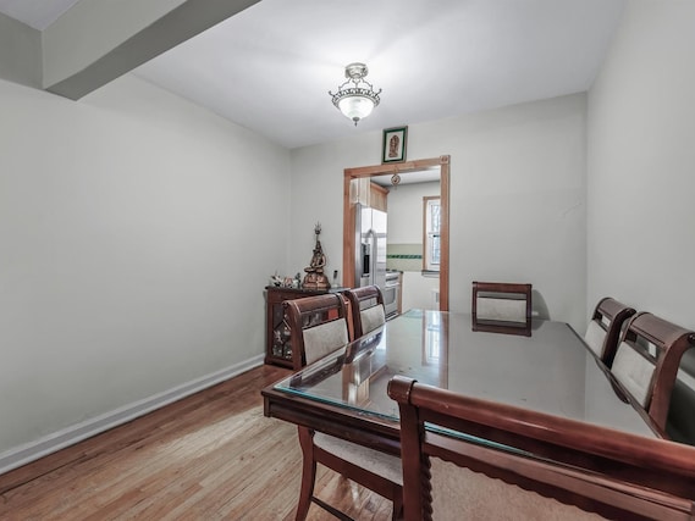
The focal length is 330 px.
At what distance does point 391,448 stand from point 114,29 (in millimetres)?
2179

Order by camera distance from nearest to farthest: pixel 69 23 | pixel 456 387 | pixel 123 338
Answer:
pixel 456 387 < pixel 69 23 < pixel 123 338

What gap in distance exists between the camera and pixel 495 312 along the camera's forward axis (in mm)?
2621

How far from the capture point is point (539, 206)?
285cm

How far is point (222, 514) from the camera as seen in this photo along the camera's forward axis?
1.52 metres

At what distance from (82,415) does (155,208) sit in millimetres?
1517

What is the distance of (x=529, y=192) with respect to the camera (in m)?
2.88

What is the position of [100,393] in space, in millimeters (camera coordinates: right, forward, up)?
(-1701, 2243, -917)

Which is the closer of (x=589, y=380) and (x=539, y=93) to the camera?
(x=589, y=380)

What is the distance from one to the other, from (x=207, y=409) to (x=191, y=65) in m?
2.54

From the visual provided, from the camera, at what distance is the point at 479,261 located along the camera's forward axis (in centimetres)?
306

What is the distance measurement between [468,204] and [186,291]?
265 cm

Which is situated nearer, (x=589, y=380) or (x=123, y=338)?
(x=589, y=380)

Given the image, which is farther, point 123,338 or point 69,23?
point 123,338

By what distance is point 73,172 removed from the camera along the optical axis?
209 centimetres

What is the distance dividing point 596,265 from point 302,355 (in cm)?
222

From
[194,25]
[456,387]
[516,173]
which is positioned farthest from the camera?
[516,173]

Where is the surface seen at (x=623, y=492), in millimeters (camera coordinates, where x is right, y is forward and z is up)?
(363, 444, -306)

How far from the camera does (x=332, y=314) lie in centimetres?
310

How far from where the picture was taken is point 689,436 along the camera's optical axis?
1144mm

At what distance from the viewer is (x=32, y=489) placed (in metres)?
1.66

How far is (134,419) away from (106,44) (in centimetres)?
239

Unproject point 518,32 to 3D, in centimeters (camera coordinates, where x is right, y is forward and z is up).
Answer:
(101, 199, 136)
